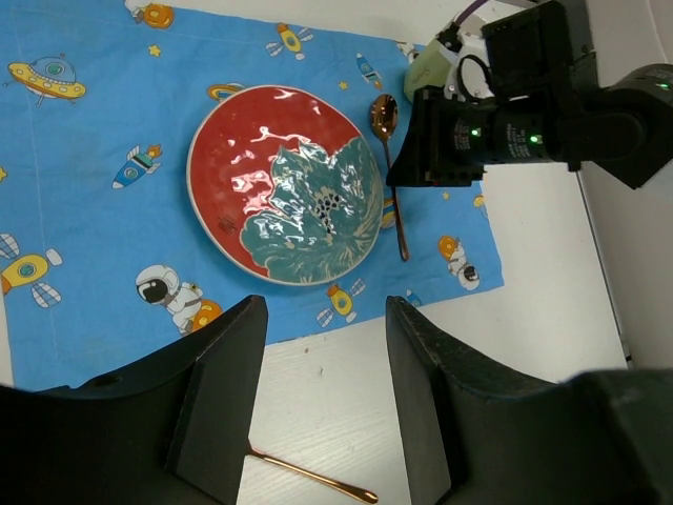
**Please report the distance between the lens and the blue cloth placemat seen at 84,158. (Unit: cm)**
35.8 cm.

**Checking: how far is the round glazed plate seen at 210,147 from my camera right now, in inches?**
15.5 in.

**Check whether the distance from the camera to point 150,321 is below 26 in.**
Yes.

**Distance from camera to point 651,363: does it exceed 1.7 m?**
No.

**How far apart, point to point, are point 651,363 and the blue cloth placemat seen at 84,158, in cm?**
89.0 cm.

